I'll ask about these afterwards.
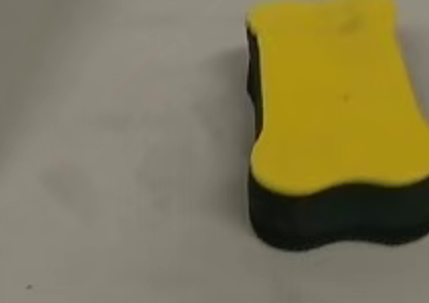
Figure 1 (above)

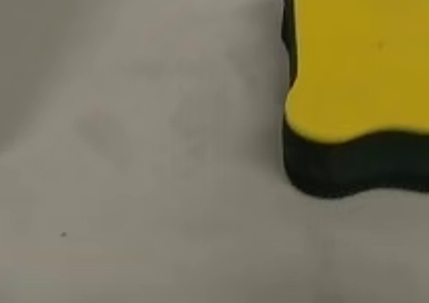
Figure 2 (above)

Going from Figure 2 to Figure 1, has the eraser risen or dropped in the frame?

dropped

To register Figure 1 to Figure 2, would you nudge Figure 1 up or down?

up

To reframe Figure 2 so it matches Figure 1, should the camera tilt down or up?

up

